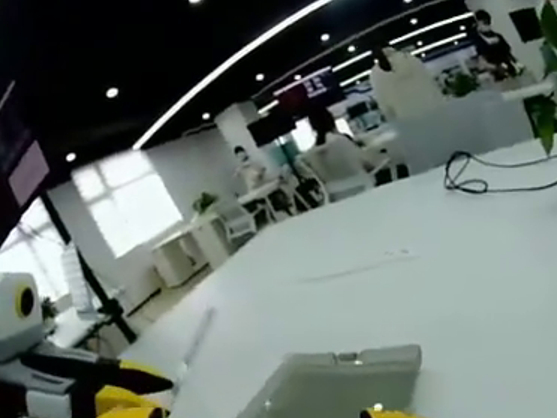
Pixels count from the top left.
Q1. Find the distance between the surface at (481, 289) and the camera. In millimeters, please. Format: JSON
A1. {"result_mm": 322}

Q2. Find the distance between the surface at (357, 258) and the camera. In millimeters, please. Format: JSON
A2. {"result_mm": 605}

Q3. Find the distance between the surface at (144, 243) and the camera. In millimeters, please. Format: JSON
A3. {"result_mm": 4906}

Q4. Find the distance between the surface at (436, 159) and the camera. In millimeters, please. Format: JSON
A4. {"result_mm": 1015}

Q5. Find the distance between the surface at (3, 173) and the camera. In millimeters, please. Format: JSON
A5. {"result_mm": 730}

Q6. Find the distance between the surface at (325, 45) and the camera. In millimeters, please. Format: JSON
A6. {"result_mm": 4949}

